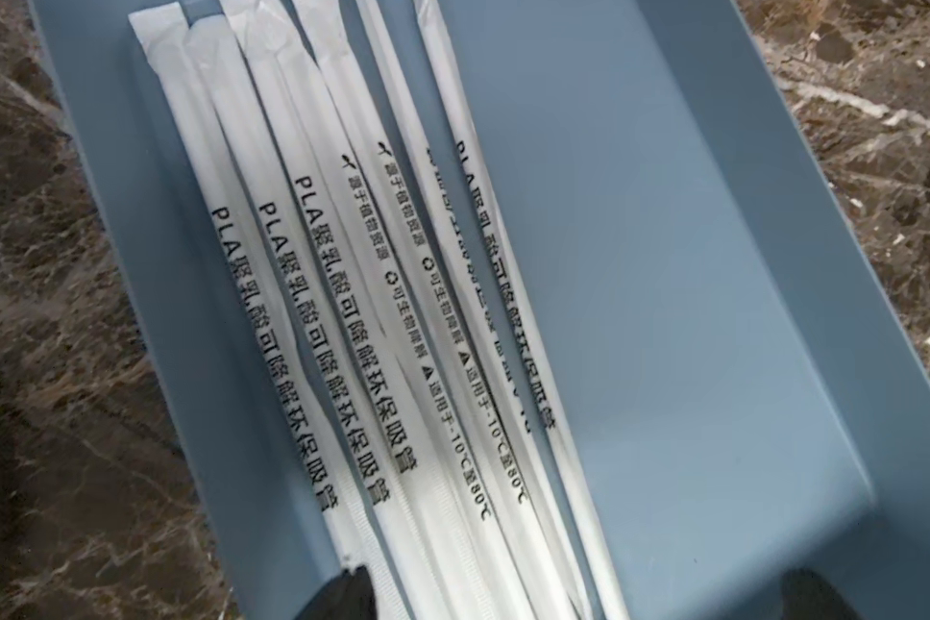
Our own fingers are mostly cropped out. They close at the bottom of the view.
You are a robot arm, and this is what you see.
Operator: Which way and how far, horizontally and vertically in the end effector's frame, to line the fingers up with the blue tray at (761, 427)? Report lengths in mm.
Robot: right: 67 mm / down: 64 mm
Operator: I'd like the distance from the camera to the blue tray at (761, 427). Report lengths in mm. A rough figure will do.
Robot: 216 mm
